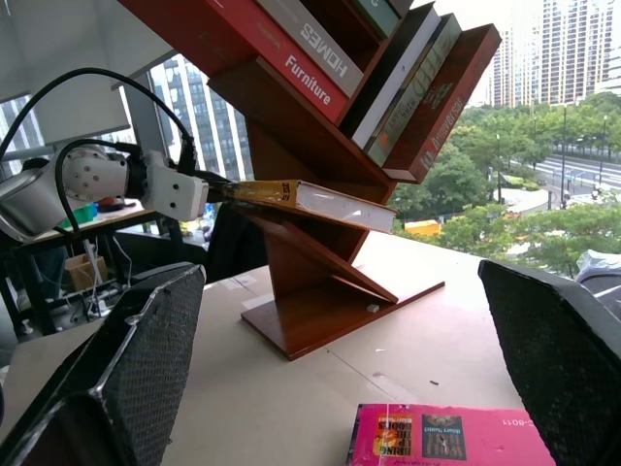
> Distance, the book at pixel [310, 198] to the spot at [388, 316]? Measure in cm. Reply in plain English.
The estimated distance from the spot at [388, 316] to the book at pixel [310, 198] is 23.2 centimeters.
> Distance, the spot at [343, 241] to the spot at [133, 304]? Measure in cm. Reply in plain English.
The estimated distance from the spot at [133, 304] to the spot at [343, 241] is 50.8 centimeters.
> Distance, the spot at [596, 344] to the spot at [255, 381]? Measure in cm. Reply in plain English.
The estimated distance from the spot at [255, 381] to the spot at [596, 344] is 40.7 centimeters.
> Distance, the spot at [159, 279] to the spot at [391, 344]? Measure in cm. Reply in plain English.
The estimated distance from the spot at [391, 344] to the spot at [159, 279] is 40.2 centimeters.
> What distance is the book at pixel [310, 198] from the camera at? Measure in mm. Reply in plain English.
Measured from the camera, the book at pixel [310, 198] is 352 millimeters away.
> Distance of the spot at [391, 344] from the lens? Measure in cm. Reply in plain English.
The depth of the spot at [391, 344] is 44.4 centimeters.
